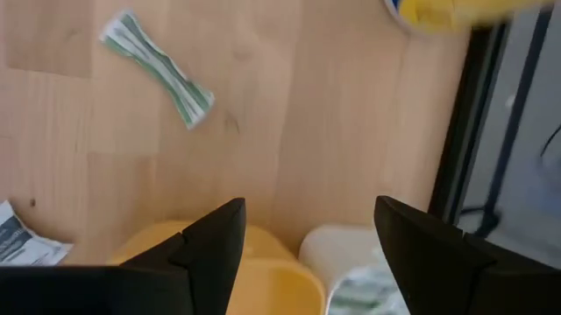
With col = 1 - int(2 * x / width), which index would the green-striped packet located at <124, 36> get, column 1 or column 0? column 1
Which side of the gripper, from the camera's view, would a correct description put the green-striped packet located at <124, 36> on, left or right? left
